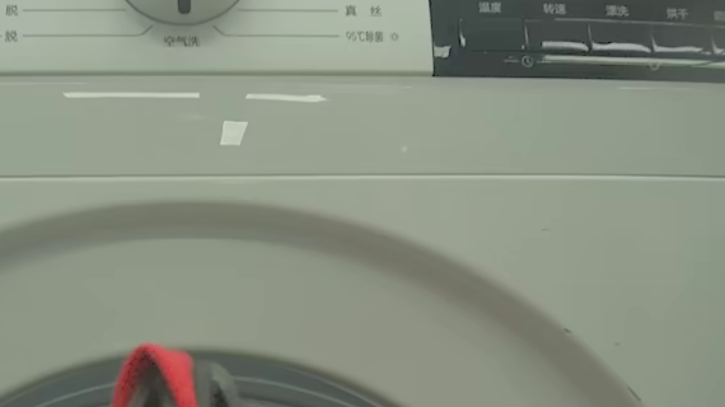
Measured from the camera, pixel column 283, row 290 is 24 centimetres away.
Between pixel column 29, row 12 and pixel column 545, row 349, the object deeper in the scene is pixel column 545, row 349.
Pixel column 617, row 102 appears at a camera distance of 27 centimetres.
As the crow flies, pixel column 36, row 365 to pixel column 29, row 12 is 13 centimetres.
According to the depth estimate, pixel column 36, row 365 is 22 centimetres from the camera.
